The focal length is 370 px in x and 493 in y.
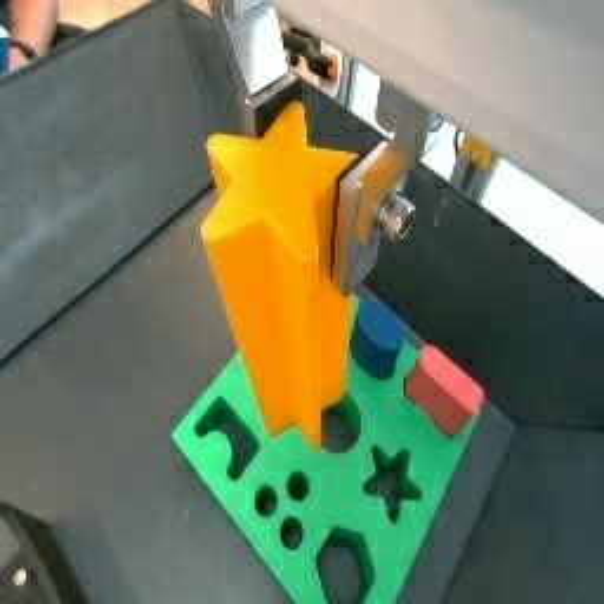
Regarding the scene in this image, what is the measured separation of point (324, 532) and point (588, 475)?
256 millimetres

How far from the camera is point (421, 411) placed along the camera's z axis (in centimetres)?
38.6

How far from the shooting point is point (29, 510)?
37.9 cm

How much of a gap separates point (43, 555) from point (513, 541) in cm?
43.1

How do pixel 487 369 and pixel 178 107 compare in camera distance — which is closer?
pixel 487 369

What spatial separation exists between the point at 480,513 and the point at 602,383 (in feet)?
0.50

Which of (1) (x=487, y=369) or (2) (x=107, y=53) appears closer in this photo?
(1) (x=487, y=369)

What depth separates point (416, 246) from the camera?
445 millimetres

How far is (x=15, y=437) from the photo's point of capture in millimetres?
410

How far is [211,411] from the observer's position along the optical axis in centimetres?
39.0

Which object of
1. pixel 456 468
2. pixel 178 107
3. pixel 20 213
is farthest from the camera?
pixel 178 107

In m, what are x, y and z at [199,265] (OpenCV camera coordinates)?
(-0.135, -0.039, 0.520)

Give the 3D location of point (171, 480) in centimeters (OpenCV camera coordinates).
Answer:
(-13.4, 14.5, 39.7)

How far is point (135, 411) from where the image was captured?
428 millimetres

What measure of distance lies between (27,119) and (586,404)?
0.68 metres

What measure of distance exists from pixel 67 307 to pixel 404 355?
1.419 feet

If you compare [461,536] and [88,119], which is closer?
[461,536]

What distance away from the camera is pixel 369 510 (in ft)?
1.12

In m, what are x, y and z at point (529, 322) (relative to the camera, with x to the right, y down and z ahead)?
(0.244, 0.016, 0.380)

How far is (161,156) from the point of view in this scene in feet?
1.79

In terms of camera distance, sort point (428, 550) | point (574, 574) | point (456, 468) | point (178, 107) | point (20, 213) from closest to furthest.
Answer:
point (574, 574), point (428, 550), point (456, 468), point (20, 213), point (178, 107)

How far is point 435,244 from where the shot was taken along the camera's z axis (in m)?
0.43

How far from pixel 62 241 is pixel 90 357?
0.405 ft
